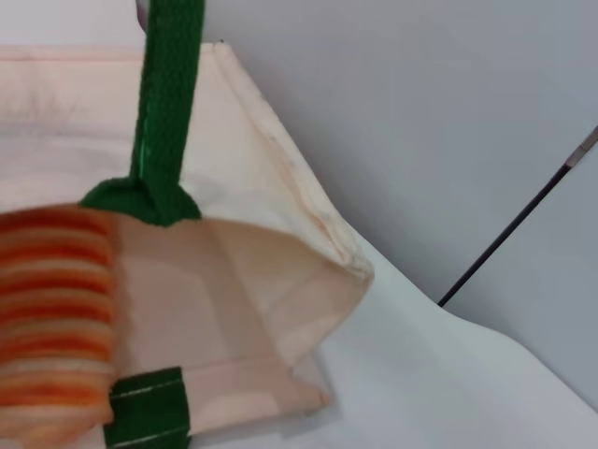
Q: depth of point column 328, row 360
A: Looks like 308 millimeters.
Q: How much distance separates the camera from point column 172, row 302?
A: Close to 301 millimeters.
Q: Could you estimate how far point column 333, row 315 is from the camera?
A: 321 millimeters from the camera.
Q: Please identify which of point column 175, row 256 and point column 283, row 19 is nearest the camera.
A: point column 175, row 256
